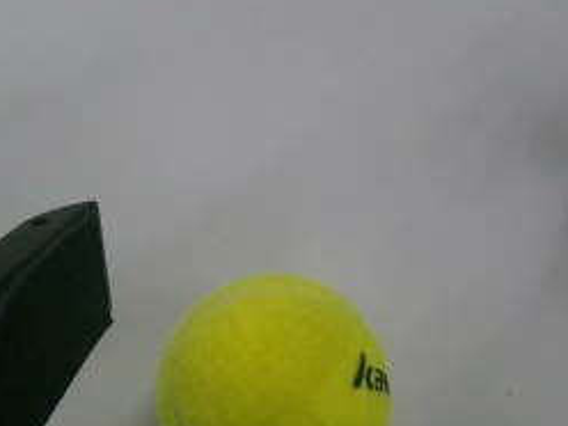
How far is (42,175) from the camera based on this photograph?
19.5 centimetres

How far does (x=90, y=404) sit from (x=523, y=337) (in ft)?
0.58

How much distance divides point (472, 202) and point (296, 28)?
0.13 m

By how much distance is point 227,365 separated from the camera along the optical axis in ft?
0.39

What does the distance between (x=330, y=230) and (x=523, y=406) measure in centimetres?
10.8

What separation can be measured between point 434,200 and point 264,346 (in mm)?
151

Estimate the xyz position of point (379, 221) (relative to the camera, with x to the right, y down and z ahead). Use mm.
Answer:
(44, 4, 227)

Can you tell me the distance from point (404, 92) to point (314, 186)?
0.290ft

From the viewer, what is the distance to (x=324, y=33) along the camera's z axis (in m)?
0.28

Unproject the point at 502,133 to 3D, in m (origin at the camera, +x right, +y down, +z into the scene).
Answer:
(0.124, -0.045, 0.279)

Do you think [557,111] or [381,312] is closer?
[381,312]

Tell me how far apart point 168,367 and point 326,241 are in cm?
10.0

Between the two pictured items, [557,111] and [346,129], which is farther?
[557,111]

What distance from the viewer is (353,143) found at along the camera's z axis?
9.67 inches

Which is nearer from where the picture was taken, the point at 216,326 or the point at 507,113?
the point at 216,326

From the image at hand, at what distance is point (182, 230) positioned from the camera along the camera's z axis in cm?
19.9

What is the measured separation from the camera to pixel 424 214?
236mm

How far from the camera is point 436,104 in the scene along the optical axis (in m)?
0.28

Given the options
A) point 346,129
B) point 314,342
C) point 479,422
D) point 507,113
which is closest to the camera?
point 314,342

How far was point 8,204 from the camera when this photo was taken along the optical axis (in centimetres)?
18.6

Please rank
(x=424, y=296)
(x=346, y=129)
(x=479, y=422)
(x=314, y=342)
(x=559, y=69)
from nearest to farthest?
(x=314, y=342), (x=479, y=422), (x=424, y=296), (x=346, y=129), (x=559, y=69)

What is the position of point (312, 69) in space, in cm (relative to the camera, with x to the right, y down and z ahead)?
(1.5, -7.5, 26.2)

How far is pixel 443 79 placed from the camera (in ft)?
0.94
